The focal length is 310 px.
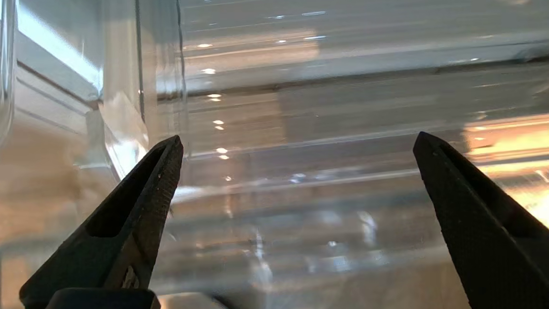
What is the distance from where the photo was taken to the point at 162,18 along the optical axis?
0.258 metres

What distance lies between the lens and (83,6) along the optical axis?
0.219 m

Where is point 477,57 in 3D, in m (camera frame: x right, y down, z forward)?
(0.210, -0.101, 0.315)

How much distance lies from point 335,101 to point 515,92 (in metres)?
0.192

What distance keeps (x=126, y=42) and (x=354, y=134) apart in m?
0.228

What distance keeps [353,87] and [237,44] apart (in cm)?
12.8

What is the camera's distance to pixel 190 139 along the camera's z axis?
1.037 feet

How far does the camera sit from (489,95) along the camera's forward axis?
32.0 cm

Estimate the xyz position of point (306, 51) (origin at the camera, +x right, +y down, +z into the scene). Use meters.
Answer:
(0.030, -0.097, 0.287)

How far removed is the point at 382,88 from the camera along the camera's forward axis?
321 millimetres

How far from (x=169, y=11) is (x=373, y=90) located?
0.210 m

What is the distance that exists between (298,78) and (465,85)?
0.583ft

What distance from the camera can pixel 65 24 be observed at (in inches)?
8.68

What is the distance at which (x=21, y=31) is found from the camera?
207mm

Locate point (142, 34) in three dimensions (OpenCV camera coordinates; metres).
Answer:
(-0.113, -0.103, 0.260)

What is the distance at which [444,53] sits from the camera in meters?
0.303

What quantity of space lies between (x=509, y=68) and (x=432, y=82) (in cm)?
8.5

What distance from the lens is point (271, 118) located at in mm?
320
